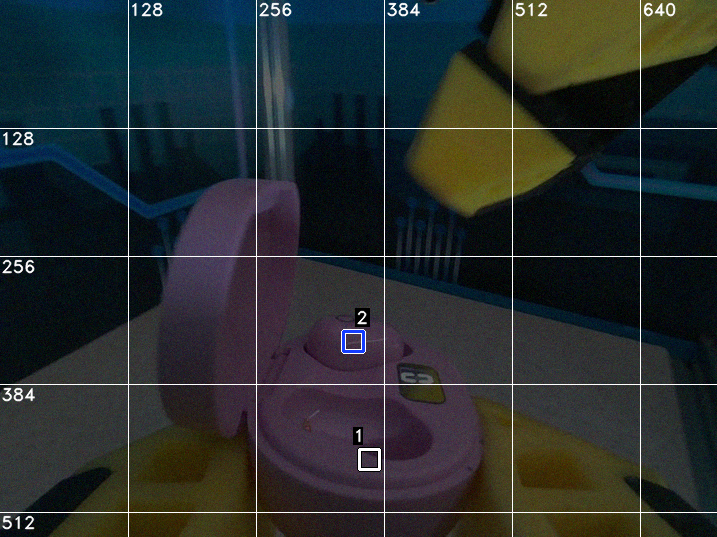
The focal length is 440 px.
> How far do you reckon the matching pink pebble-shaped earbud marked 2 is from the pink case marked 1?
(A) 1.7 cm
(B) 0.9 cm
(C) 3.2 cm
C
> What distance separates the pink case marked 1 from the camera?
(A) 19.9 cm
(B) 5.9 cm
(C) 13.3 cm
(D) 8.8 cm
B
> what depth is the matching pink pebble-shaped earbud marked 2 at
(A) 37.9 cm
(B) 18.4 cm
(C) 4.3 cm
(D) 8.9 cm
D
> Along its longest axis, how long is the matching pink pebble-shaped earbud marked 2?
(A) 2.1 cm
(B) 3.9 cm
A
